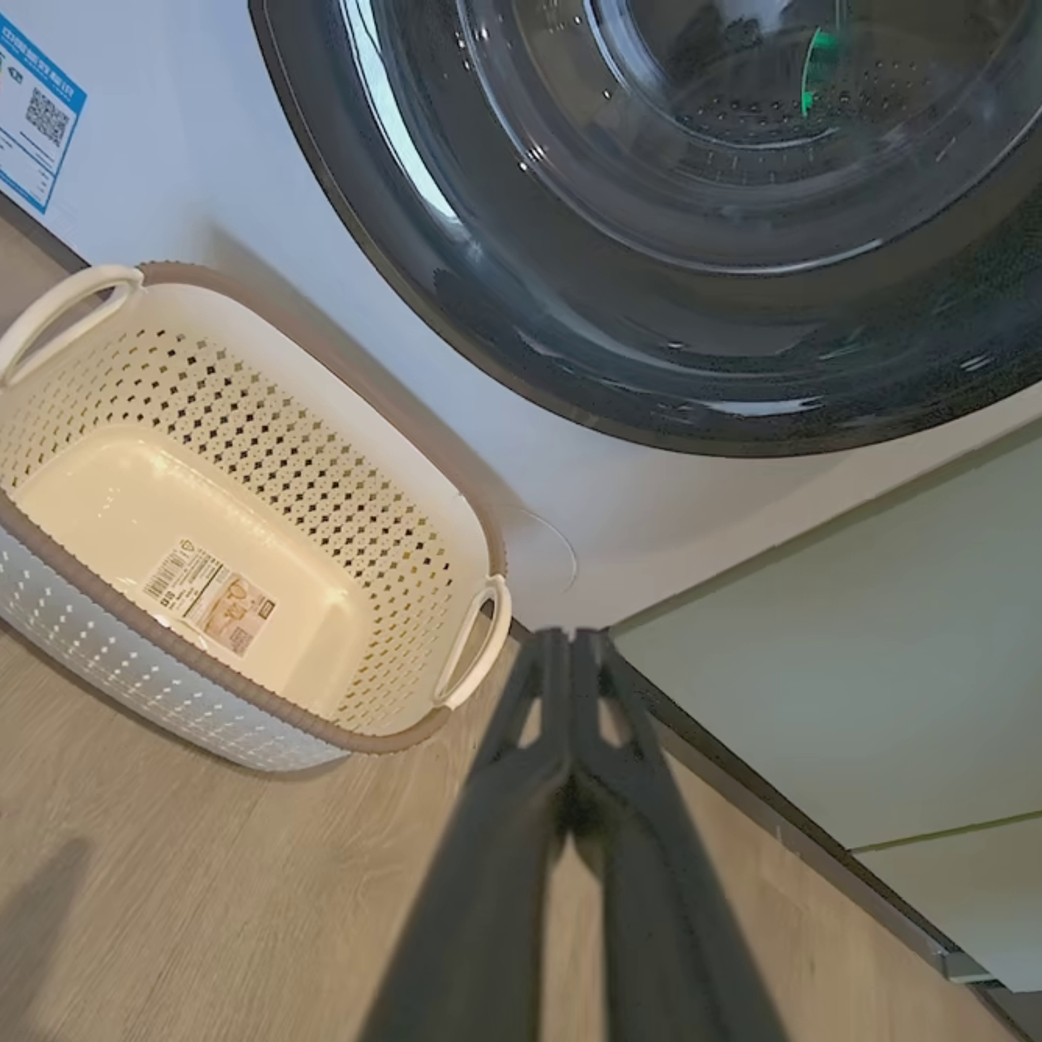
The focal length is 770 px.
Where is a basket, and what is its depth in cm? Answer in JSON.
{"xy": [225, 543], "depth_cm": 56.2}
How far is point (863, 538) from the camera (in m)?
0.538
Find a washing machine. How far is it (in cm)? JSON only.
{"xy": [724, 247], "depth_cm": 42.2}
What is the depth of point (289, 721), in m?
0.394
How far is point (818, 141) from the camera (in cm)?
38.7
